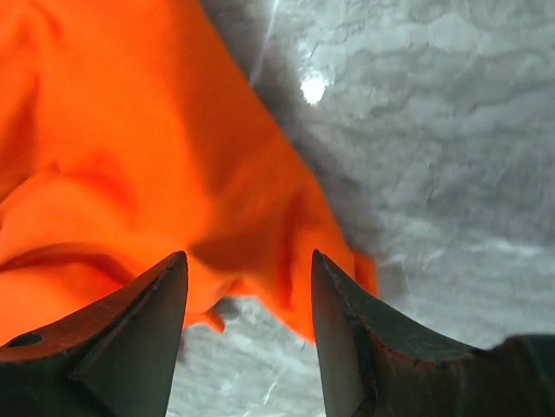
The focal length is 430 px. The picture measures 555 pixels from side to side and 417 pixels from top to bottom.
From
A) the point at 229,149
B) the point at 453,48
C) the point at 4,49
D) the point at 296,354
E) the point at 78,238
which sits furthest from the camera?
the point at 296,354

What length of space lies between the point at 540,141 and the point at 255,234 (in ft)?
0.319

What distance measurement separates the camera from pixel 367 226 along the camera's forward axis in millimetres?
173

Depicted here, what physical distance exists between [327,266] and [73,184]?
0.390 ft

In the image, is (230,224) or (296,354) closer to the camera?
(230,224)

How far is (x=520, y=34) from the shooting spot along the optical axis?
0.394 ft

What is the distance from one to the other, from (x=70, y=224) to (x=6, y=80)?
6.8 centimetres

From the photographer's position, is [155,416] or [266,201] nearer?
[155,416]

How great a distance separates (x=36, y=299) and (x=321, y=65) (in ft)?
0.594

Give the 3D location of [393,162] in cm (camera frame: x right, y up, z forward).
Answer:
(4.1, 1.6, 15.5)

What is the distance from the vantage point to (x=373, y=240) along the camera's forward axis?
0.176 meters

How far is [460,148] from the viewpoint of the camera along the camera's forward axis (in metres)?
0.143

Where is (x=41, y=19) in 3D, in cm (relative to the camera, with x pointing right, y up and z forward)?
(-8.9, 7.1, 15.8)

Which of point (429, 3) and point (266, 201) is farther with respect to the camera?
point (266, 201)

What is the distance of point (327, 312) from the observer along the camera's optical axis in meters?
0.108

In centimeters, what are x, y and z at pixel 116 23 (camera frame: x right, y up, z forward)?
(-5.3, 6.1, 13.9)

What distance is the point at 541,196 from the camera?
0.460 ft

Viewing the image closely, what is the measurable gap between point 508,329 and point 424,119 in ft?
0.306

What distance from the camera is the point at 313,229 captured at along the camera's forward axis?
6.41 inches

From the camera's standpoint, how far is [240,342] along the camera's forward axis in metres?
0.251

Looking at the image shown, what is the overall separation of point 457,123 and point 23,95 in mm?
175

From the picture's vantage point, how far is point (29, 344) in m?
0.072

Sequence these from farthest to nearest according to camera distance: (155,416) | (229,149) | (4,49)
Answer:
(4,49), (229,149), (155,416)
